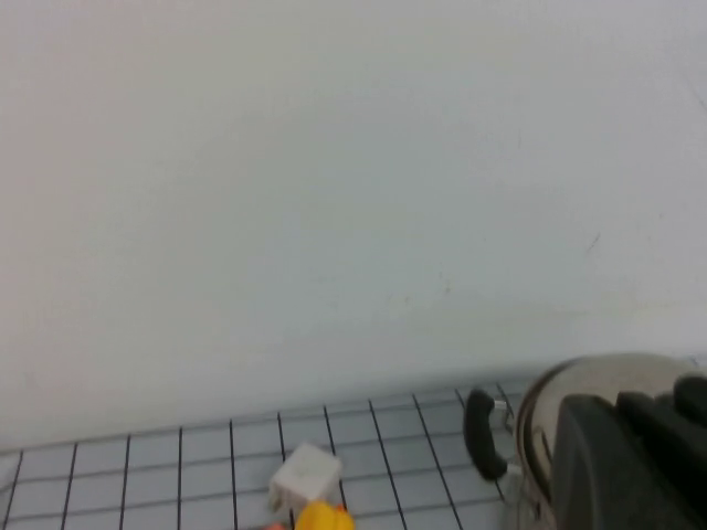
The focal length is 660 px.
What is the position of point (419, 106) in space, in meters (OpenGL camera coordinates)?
(0.056, 0.134, -0.532)

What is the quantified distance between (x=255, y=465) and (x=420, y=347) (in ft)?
0.66

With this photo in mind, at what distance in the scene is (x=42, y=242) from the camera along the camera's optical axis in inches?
21.05

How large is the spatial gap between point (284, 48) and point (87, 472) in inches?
16.47

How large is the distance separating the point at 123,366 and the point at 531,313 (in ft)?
1.34

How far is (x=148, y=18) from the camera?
45.2 cm

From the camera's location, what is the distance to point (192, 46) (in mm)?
470

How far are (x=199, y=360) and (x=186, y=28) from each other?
1.015ft

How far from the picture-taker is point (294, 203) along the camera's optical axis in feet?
1.84

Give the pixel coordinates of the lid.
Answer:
[552,403]

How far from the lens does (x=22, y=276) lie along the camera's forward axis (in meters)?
0.55

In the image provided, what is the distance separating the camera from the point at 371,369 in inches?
27.33

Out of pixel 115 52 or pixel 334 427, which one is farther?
pixel 334 427

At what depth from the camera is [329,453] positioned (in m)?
0.65

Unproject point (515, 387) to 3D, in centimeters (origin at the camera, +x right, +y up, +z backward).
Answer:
(18.3, -12.5, -73.8)

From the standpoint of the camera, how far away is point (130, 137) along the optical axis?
1.641 ft

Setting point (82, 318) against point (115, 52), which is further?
point (82, 318)

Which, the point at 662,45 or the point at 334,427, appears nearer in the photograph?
the point at 662,45
